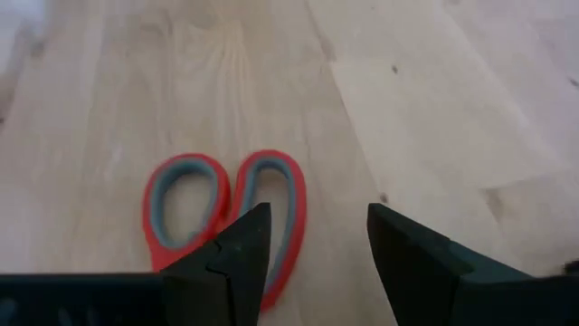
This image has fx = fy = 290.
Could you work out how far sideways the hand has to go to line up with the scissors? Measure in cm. 5.7 centimeters left.
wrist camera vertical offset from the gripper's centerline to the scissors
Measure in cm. 0.8 centimeters up.
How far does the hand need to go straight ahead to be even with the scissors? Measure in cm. Roughly 3.4 centimeters.
